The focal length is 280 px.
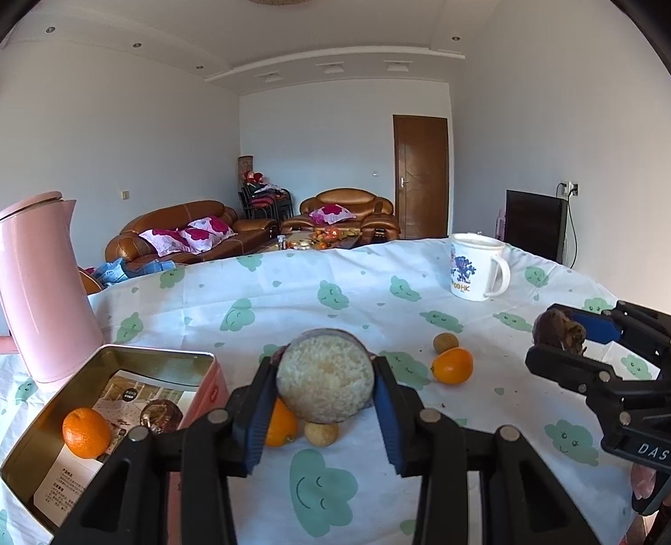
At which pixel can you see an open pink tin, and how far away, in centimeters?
(108, 352), 20.3 centimeters

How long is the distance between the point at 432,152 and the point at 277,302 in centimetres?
434.8

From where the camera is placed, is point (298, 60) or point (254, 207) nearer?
point (298, 60)

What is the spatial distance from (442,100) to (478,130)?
47.83 inches

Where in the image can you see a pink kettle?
(36, 284)

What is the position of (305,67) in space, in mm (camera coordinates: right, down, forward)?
(-402, -3048, 3207)

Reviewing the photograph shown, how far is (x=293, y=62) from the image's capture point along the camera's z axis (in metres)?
2.99

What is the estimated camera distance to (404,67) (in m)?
3.15

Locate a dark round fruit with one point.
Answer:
(161, 416)

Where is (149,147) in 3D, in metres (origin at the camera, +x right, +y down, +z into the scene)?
(-2.069, -1.480, 2.338)

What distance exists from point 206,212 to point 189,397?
10.986 ft

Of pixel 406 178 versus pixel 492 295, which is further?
pixel 406 178

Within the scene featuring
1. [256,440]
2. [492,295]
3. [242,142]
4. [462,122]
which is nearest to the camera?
[256,440]

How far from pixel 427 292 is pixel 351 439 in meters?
0.31

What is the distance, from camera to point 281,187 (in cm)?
436.1

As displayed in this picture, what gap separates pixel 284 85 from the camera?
380.7 cm

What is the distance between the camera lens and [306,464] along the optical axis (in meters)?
0.15

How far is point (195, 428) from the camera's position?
2.48 inches

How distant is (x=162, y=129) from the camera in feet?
8.18

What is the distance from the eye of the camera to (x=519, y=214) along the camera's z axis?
157.6 centimetres
